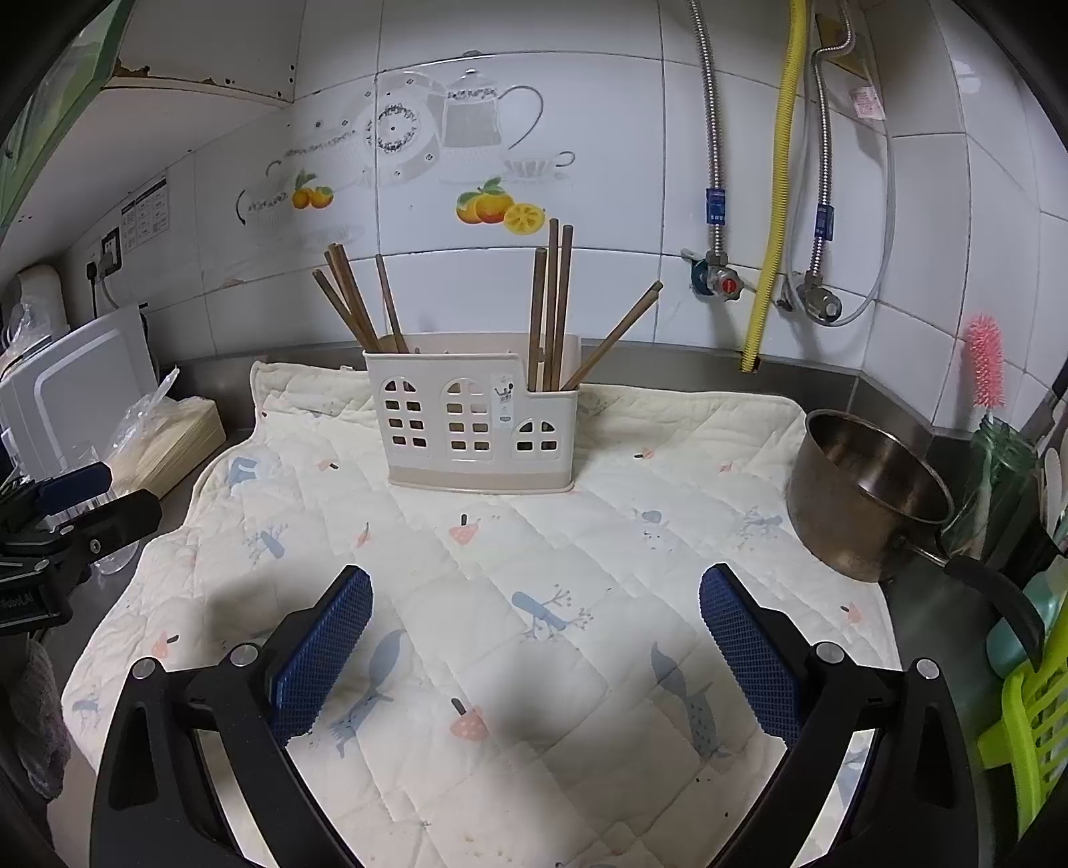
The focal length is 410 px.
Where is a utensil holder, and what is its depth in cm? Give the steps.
Location: (461, 423)
Edge pixels: (376, 414), (575, 412)
Span in pixels = √((575 − 376)² + (414 − 412)²) = 199 px
Physical span ≈ 18.8 cm
Distance from the camera = focal length × physical span ÷ span in pixels = 410 × 18.8 ÷ 199 = 38.7 cm
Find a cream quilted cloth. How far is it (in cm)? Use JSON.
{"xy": [606, 736], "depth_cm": 19.7}
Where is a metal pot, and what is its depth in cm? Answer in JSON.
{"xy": [866, 505], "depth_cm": 24.6}
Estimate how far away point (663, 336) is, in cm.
46.3
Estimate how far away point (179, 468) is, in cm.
41.7
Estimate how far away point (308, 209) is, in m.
0.398
